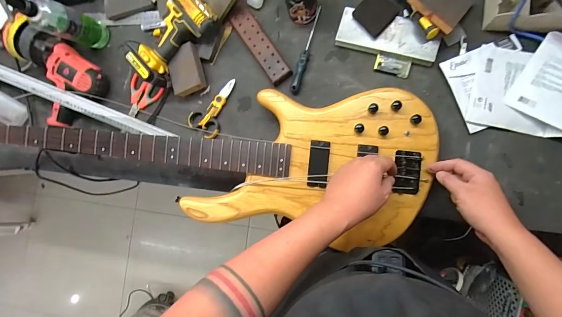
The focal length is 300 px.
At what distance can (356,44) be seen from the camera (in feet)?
2.022

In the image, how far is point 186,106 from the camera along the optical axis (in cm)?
70.5

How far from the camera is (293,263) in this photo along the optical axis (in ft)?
1.281

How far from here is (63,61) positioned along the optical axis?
68.0 centimetres

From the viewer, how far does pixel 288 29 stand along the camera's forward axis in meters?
0.665

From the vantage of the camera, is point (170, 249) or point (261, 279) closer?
point (261, 279)

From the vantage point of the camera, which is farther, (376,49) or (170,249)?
(170,249)

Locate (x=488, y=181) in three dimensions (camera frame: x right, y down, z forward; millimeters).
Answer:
(322, 36, 457)

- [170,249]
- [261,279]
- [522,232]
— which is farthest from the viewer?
[170,249]

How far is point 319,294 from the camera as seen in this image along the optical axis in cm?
31.9

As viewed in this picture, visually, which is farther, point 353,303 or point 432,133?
point 432,133

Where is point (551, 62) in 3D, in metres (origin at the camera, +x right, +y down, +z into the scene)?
(0.502, -0.177, 0.545)

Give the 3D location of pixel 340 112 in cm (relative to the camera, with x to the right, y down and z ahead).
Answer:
(11.7, -9.1, 58.1)

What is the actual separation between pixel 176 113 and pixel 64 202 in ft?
4.300

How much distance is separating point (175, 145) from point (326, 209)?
1.132 ft

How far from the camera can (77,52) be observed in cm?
72.6

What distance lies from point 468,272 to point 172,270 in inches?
51.43

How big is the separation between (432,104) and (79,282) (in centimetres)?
185.8

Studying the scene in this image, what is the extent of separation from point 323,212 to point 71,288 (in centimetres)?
173.6

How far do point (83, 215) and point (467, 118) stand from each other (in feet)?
5.777

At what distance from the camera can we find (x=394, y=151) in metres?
0.567

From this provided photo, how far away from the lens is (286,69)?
643 millimetres

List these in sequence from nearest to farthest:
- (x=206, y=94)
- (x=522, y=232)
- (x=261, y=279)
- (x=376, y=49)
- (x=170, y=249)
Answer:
(x=261, y=279) → (x=522, y=232) → (x=376, y=49) → (x=206, y=94) → (x=170, y=249)
